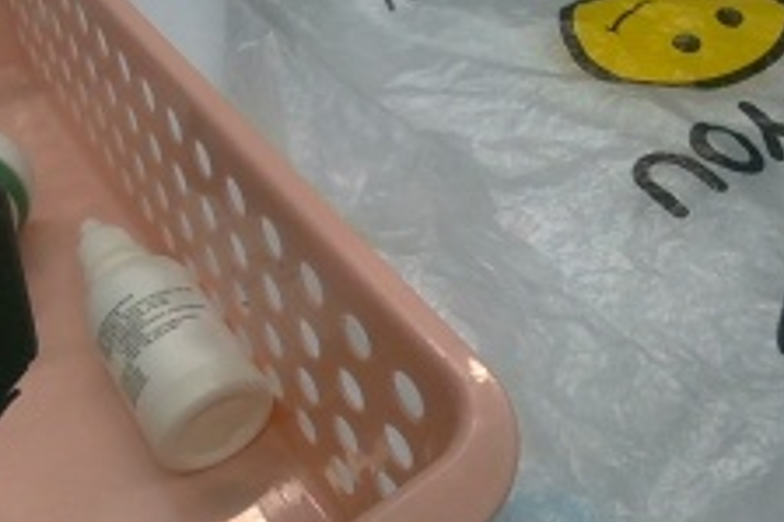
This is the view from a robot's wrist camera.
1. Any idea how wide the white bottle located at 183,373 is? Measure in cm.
About 2.7 centimetres across.
